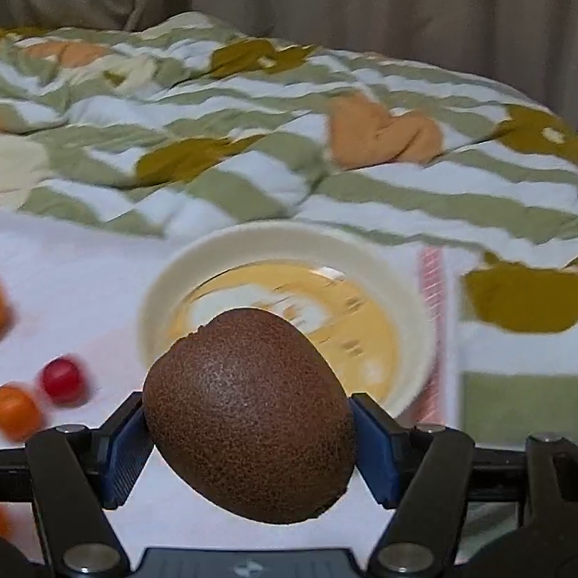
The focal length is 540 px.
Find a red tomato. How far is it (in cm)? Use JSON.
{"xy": [64, 378], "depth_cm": 32.9}
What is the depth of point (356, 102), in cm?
92.4
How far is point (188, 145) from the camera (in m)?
0.865
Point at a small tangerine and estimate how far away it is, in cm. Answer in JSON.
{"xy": [15, 411], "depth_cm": 30.4}
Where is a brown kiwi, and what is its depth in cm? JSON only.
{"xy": [250, 418], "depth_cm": 11.6}
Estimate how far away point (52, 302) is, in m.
0.406
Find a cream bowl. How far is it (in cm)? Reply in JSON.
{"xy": [211, 273], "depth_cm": 40.9}
